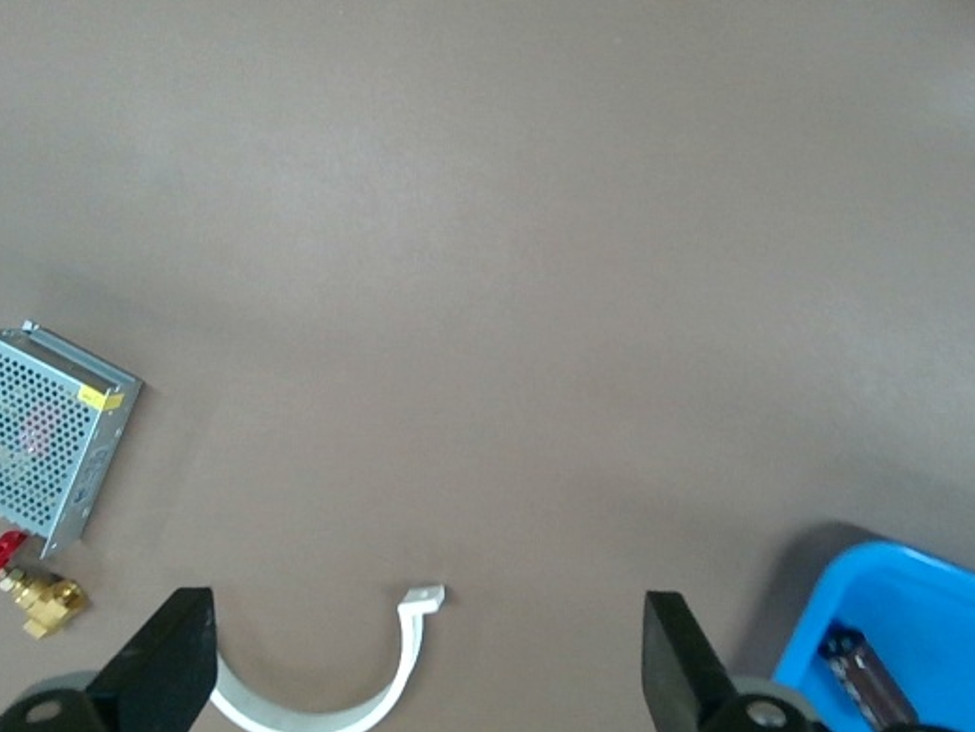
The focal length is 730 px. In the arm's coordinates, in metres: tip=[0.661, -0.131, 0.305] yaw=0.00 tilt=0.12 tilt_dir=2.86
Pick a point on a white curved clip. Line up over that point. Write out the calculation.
White curved clip: at (263, 717)
Where the gripper would land: (514, 424)
Gap right in the picture ~ -0.176 m
Gap up in the picture ~ -0.203 m
Picture right, in the arm's axes = (cos(yaw), sin(yaw)) = (cos(0.00), sin(0.00)) = (1.000, 0.000)
Picture up, in the arm's axes = (-sin(yaw), cos(yaw)) = (0.000, 1.000)
Move = gap right * picture right + gap up * picture up = -0.176 * (1.000, 0.000) + (-0.203) * (0.000, 1.000) = (-0.176, -0.203) m
Goal = tip + move = (0.661, -0.131) + (-0.176, -0.203) = (0.485, -0.334) m
Distance to move = sqrt((-0.176)**2 + (-0.203)**2) = 0.269 m
Lined up already (within 0.02 m)? 0.269 >= 0.02, so no
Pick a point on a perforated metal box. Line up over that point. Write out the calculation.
Perforated metal box: at (42, 408)
Where the gripper would land: (514, 424)
Gap right in the picture ~ -0.308 m
Gap up in the picture ~ 0.015 m
Picture right, in the arm's axes = (cos(yaw), sin(yaw)) = (cos(0.00), sin(0.00)) = (1.000, 0.000)
Picture up, in the arm's axes = (-sin(yaw), cos(yaw)) = (0.000, 1.000)
Move = gap right * picture right + gap up * picture up = -0.308 * (1.000, 0.000) + 0.015 * (0.000, 1.000) = (-0.308, 0.015) m
Goal = tip + move = (0.661, -0.131) + (-0.308, 0.015) = (0.353, -0.116) m
Distance to move = sqrt((-0.308)**2 + 0.015**2) = 0.308 m
Lined up already (within 0.02 m)? 0.308 >= 0.02, so no
